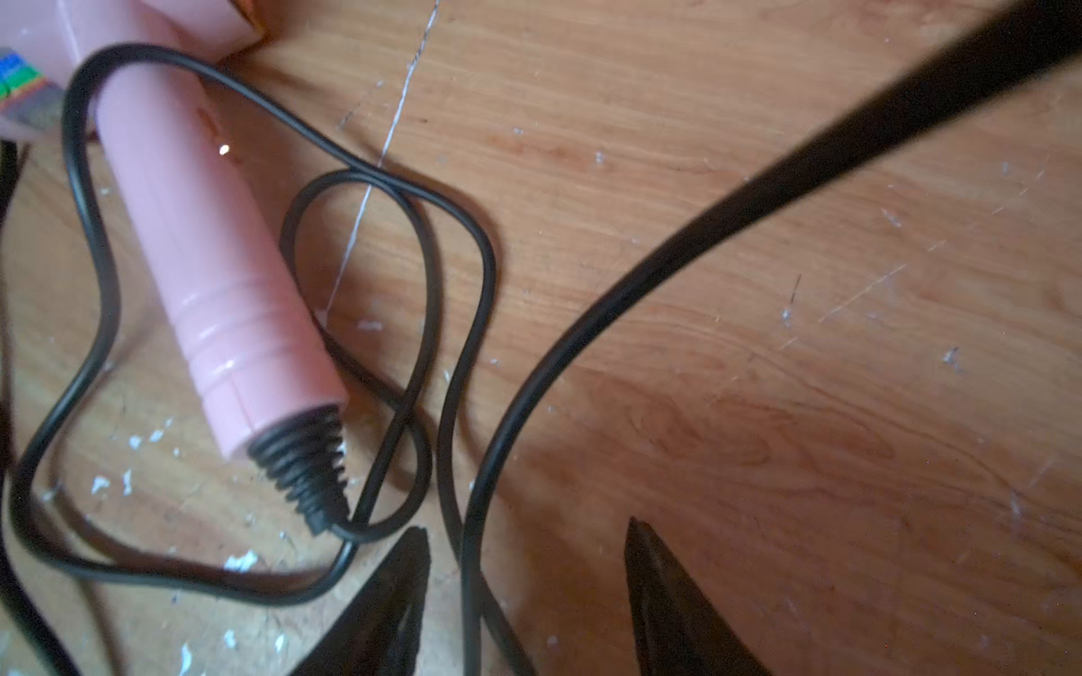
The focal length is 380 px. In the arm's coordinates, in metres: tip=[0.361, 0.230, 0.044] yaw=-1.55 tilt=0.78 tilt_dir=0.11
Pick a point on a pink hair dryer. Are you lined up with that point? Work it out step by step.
Pink hair dryer: at (199, 252)
Spot straight below the gripper: (539, 526)
Gap right in the picture ≈ -0.099 m
Gap up in the picture ≈ 0.073 m
Picture right, in the arm's axes = (cos(yaw), sin(yaw)) = (cos(-1.55), sin(-1.55)) = (0.021, -1.000)
Picture up, in the arm's axes = (-sin(yaw), cos(yaw)) = (1.000, 0.021)
Move = gap right × picture right + gap up × picture up = -0.099 × (0.021, -1.000) + 0.073 × (1.000, 0.021) = (0.071, 0.101) m
Target = tip + move = (0.361, 0.230) + (0.071, 0.101) = (0.432, 0.331) m
Distance to move = √(0.071² + 0.101²) = 0.123 m
Lined up (within 0.02 m)? 0.123 ≥ 0.02, so no
